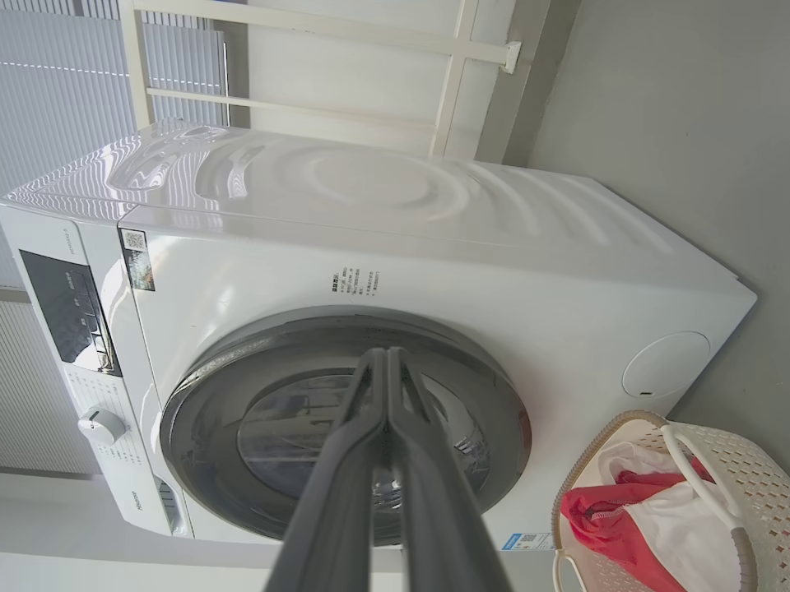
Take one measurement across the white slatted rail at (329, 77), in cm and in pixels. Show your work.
Actual size ≈ 87.1 cm
Edges: (130, 77), (461, 77)
Size in pixels = 461 - 130 = 331 px
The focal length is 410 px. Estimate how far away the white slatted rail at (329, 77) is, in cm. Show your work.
Depth = focal length × actual size / size in pixels = 410 × 87.1 / 331 = 107.9 cm
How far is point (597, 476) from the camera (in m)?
0.549
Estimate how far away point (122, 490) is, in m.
0.629
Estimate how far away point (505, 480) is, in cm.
57.4
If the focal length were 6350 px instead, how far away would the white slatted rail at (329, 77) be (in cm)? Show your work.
Depth = focal length × actual size / size in pixels = 6350 × 87.1 / 331 = 1671.0 cm
